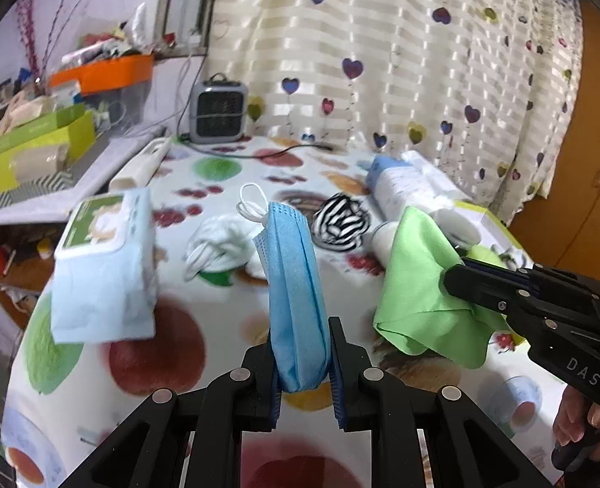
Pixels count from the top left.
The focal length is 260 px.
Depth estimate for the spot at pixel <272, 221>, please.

112 mm

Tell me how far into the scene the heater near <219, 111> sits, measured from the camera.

441 mm

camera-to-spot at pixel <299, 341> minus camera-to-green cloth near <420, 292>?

-49 mm

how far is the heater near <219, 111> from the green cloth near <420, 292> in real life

480 mm

